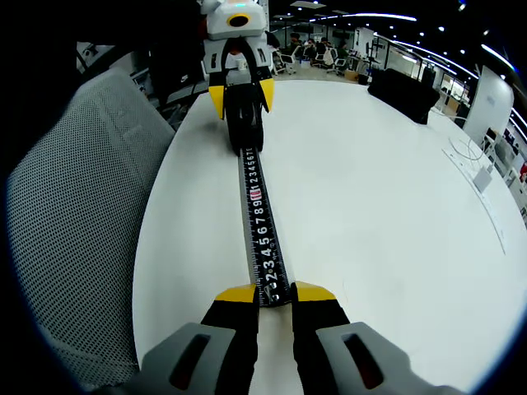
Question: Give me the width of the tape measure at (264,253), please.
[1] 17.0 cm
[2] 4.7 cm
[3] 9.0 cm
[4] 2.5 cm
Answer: 4

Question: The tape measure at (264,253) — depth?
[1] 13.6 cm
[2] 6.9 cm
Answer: 1

